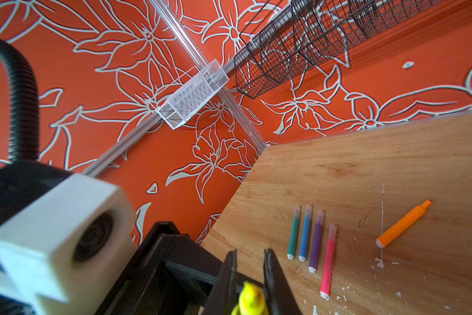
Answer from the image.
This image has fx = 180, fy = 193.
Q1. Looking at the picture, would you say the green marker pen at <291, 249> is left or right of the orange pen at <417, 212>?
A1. Left.

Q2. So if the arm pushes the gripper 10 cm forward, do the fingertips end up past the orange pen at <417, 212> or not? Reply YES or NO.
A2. NO.

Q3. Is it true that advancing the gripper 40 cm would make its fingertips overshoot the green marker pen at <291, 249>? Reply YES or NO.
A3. YES.

